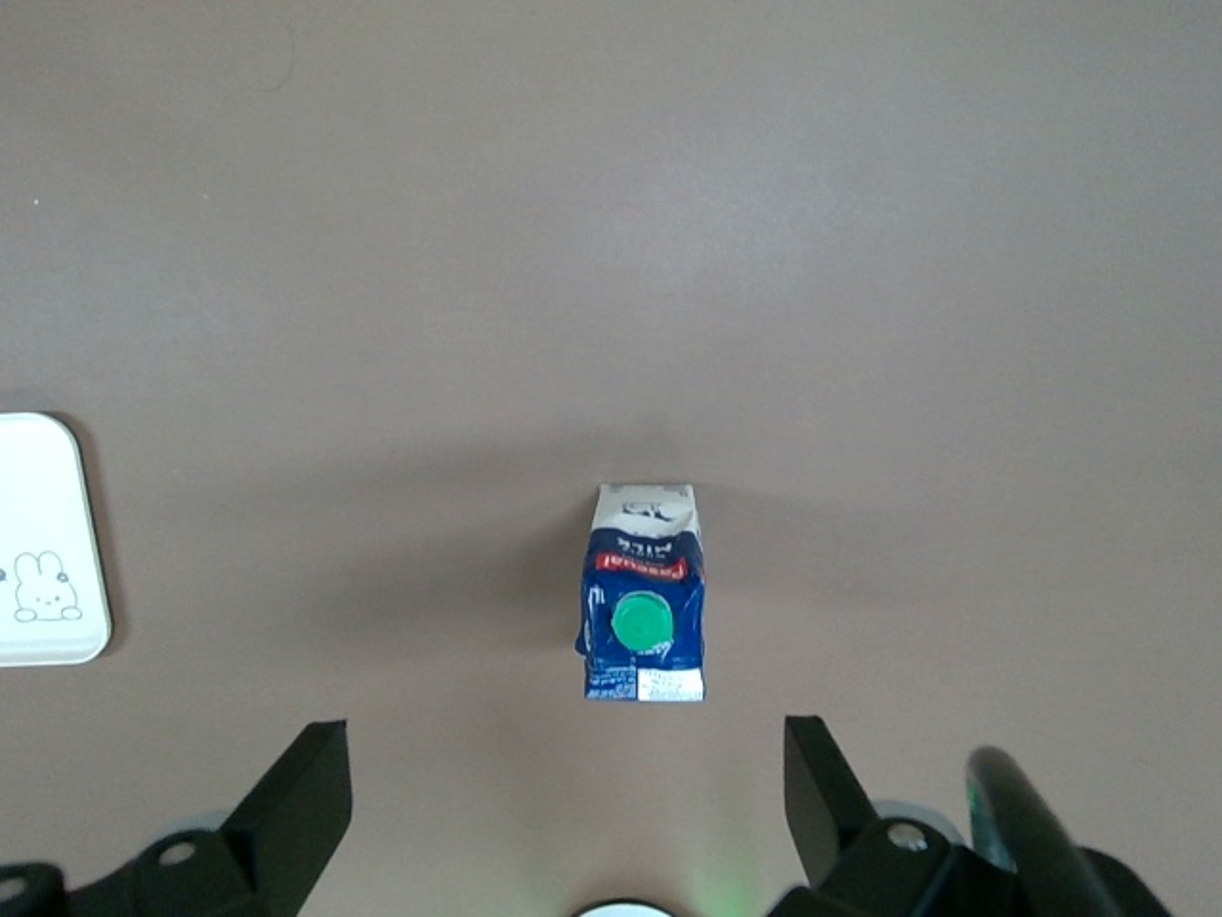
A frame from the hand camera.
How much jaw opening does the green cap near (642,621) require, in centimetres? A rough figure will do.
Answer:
3 centimetres
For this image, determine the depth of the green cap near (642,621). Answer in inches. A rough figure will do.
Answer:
Looks like 16 inches.
